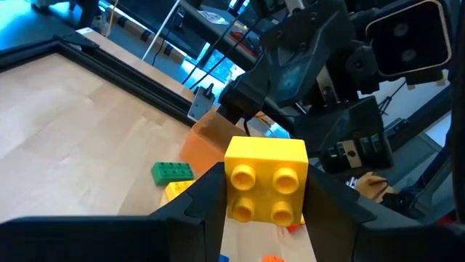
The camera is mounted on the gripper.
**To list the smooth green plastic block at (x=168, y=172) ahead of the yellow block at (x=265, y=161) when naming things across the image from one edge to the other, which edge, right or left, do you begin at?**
left

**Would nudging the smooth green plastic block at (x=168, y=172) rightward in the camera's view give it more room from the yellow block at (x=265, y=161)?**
no

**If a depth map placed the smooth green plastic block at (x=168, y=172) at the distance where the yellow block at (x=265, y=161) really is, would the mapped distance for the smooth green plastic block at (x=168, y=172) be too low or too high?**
too low

